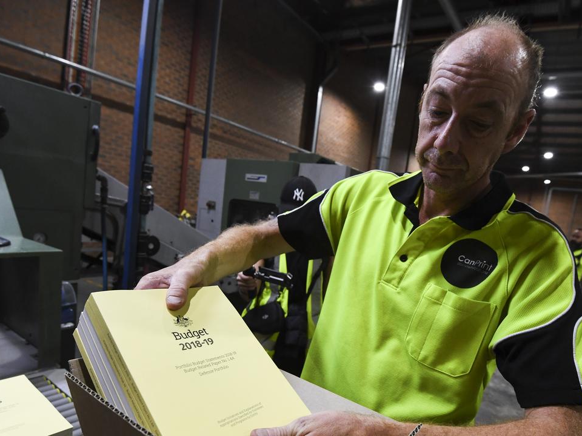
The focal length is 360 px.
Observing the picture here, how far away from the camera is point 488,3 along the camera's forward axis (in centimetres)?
594

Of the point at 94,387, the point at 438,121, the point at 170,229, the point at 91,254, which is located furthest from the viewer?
the point at 91,254

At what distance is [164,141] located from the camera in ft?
19.2

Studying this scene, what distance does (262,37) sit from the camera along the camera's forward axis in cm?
694

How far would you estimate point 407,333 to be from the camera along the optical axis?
2.94 ft

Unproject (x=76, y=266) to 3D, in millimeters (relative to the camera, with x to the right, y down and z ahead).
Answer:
(-1260, 287, 2163)

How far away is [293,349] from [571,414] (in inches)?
46.9

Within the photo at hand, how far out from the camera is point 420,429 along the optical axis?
638 millimetres

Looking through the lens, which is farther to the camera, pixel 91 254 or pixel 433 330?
pixel 91 254

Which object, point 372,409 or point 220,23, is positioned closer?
point 372,409

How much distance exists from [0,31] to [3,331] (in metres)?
4.33

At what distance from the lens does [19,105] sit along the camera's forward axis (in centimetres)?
177

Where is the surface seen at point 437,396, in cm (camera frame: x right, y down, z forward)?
(36, 43, 85)

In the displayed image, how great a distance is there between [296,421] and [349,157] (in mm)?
9305

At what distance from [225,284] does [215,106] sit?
4.05 metres

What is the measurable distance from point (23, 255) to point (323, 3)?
7.50 metres

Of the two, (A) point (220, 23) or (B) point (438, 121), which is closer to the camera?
(B) point (438, 121)

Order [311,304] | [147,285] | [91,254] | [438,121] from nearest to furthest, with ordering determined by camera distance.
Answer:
1. [147,285]
2. [438,121]
3. [311,304]
4. [91,254]

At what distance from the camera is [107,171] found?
5.13 m

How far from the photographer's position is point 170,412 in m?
0.55

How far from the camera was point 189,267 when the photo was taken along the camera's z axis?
823 mm

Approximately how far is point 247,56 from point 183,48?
131 centimetres

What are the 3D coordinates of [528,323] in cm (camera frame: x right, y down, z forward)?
(51, 23, 75)
